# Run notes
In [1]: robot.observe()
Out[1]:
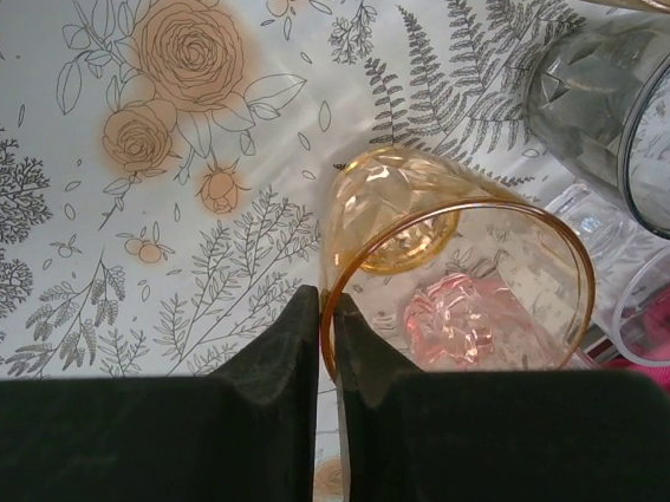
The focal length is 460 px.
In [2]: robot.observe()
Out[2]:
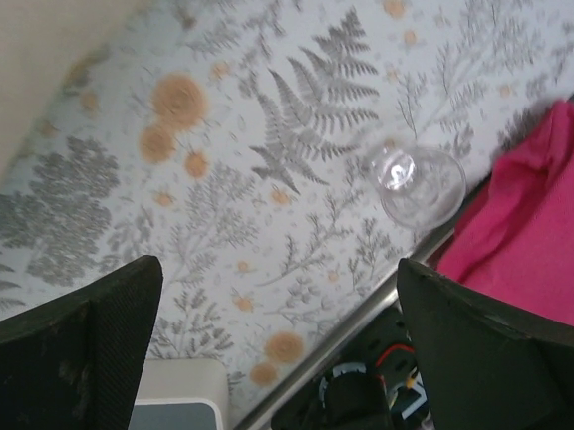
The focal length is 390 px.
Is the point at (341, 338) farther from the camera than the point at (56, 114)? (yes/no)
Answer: Yes
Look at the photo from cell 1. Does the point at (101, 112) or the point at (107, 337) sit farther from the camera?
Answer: The point at (107, 337)
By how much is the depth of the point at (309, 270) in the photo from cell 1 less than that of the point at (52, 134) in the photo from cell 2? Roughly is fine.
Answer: 0.11 metres
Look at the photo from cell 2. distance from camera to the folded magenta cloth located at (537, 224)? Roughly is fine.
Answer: Approximately 0.32 metres
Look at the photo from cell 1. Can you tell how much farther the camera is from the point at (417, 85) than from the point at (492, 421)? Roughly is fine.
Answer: Approximately 0.16 metres
